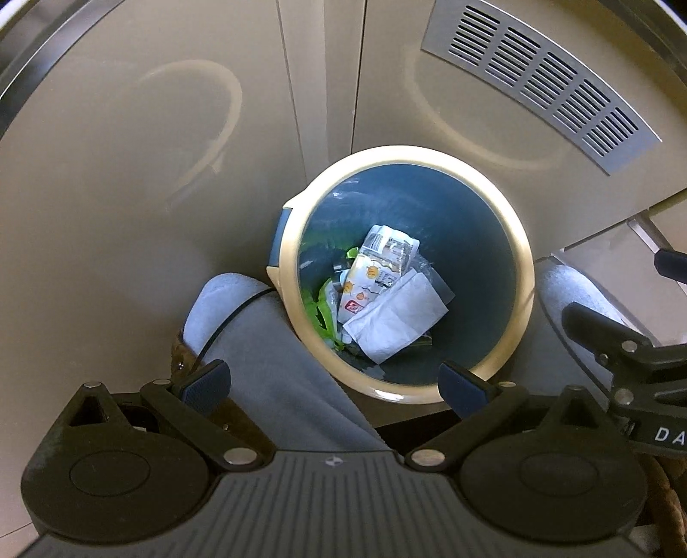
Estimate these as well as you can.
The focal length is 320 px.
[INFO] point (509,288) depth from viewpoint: 24.6 centimetres
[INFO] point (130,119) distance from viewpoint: 13.2 centimetres
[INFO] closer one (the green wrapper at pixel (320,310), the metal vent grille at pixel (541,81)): the metal vent grille
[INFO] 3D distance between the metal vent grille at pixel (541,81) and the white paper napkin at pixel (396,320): 25.8 centimetres
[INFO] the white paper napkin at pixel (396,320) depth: 32.7 centimetres
